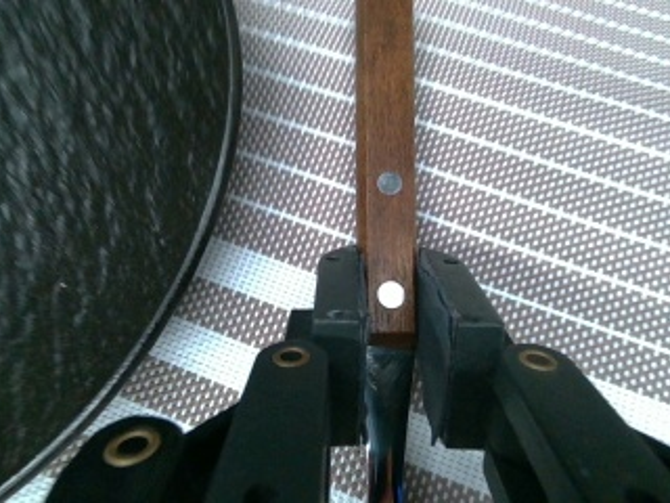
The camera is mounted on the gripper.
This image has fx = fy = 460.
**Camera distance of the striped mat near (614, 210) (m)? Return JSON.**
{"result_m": 0.120}

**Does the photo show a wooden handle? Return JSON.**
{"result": true}

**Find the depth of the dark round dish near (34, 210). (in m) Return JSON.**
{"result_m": 0.120}

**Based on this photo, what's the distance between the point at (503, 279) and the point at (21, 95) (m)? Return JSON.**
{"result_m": 0.143}

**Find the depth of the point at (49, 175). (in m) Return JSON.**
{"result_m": 0.123}

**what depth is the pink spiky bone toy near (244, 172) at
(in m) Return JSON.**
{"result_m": null}

